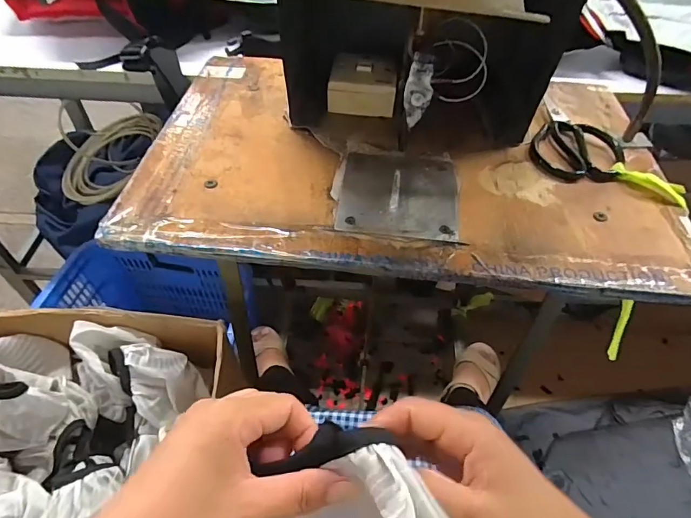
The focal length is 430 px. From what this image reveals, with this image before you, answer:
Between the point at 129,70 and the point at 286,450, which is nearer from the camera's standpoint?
the point at 286,450

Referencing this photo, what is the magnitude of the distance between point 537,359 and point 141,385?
98.3 cm

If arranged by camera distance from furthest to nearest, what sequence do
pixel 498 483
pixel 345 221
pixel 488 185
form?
pixel 488 185 → pixel 345 221 → pixel 498 483

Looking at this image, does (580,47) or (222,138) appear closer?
(222,138)

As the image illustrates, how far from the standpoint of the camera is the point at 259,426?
233 mm

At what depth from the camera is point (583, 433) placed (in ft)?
3.495

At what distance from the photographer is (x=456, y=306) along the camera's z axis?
3.525ft

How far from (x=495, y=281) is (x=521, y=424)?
31.89 inches

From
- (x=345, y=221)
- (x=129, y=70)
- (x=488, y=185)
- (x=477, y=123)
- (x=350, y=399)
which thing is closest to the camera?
(x=345, y=221)

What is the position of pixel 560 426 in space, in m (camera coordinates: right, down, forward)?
(0.529, 0.414, 1.070)

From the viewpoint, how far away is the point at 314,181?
0.489 m

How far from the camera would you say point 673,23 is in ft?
2.186

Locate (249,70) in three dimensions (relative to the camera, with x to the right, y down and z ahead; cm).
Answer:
(-14.4, -28.5, 65.5)

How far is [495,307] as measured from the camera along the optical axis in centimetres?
121.2

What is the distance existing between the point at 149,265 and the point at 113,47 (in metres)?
0.501

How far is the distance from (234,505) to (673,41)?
0.856 m

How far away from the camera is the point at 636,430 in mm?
1057

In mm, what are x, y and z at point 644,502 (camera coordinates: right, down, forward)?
(674, 548, 978)

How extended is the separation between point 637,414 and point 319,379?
80.0 cm

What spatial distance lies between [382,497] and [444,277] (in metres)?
0.235

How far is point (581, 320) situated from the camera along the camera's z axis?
1.167 metres

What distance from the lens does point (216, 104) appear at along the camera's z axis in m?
0.594

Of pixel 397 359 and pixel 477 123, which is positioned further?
pixel 397 359
